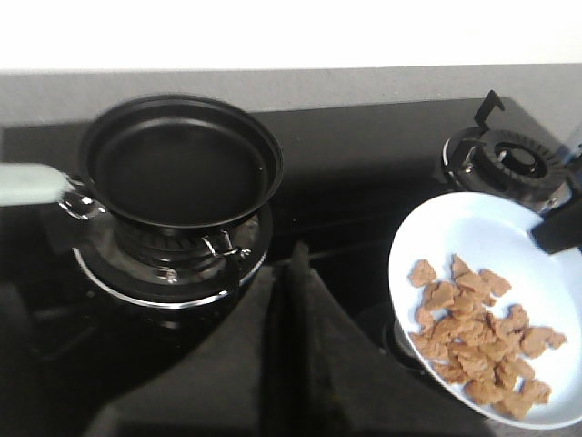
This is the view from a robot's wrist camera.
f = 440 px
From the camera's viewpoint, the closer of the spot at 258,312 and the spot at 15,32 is the spot at 258,312.
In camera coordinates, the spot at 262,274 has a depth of 116 millimeters.
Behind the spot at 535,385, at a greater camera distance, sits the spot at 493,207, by 82 millimeters.
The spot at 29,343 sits 328 millimeters from the camera.
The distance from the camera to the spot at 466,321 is 331 millimeters.
